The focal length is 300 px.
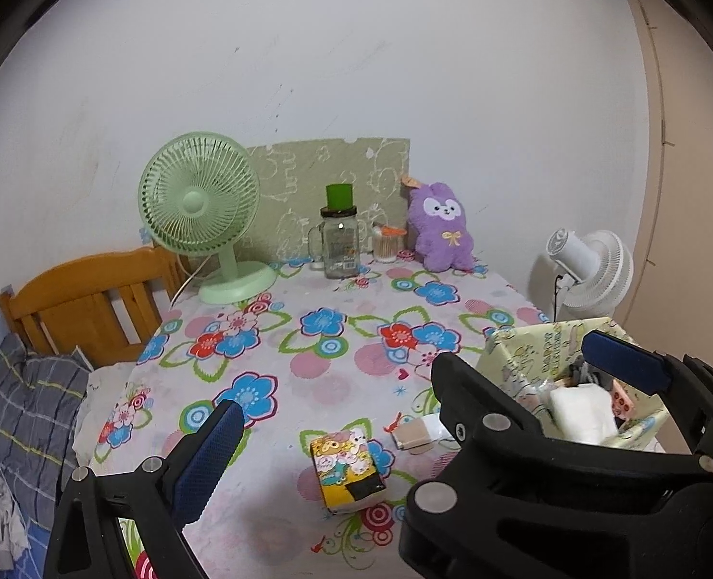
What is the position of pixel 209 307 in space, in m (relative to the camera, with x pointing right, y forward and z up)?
(-0.284, 0.524, -0.029)

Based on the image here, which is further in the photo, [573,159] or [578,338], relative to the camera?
[573,159]

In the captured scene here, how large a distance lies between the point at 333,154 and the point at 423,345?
18.45 inches

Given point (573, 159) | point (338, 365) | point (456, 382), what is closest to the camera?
point (456, 382)

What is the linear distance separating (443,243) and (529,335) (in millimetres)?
373

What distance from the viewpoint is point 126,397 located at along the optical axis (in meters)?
0.307

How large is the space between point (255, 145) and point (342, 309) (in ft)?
1.380

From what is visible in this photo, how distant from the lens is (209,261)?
678mm

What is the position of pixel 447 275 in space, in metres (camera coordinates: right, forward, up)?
(0.192, 0.607, 0.033)

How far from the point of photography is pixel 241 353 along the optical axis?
1.314 feet

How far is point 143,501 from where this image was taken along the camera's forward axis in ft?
0.150

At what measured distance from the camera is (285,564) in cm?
15.2

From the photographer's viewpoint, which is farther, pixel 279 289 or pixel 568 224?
pixel 568 224

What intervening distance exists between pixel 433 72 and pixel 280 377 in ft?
2.378

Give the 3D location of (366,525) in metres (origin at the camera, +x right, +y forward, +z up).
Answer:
(0.007, 0.187, -0.194)

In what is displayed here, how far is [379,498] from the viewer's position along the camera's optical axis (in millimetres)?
200

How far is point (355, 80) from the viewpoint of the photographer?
548mm

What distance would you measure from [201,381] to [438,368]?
13.97 inches

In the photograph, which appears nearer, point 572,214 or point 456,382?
point 456,382

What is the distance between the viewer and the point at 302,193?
2.141ft

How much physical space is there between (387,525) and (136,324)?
0.821 metres

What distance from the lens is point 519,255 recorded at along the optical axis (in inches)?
32.20

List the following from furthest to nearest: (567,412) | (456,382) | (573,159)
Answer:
(573,159) → (567,412) → (456,382)
